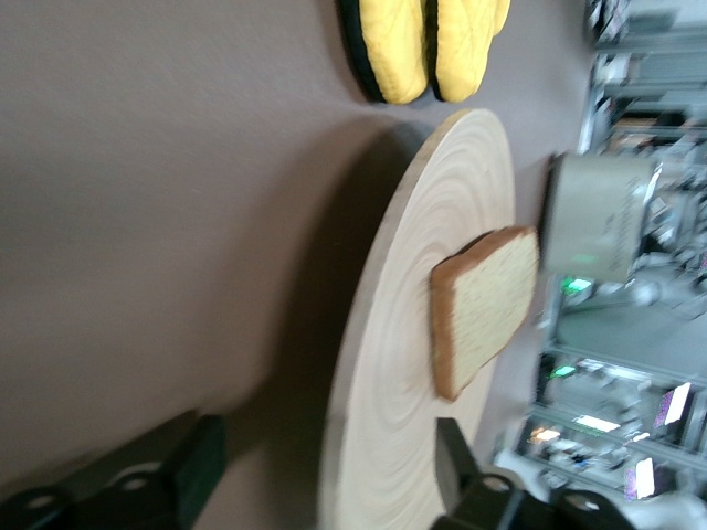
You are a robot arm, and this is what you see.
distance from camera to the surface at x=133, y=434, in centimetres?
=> Depth: 12.6 centimetres.
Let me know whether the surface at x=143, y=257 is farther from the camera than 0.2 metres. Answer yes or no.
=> no
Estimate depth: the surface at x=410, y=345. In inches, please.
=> It's about 9.5 inches away.
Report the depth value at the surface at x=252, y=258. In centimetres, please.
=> The depth is 15.7 centimetres.
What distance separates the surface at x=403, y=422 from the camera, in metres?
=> The surface at x=403, y=422 sits about 0.251 metres away.
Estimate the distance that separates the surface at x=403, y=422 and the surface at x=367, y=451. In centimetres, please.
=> That's roughly 5.2 centimetres.
